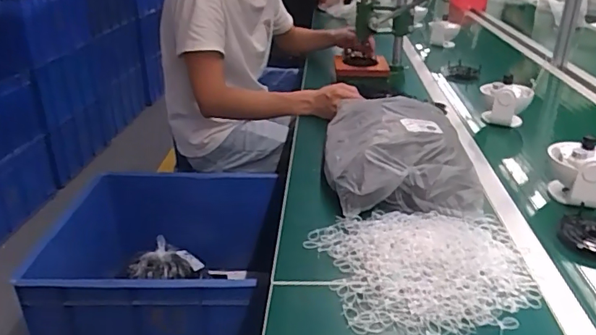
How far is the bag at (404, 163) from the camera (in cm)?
90.4
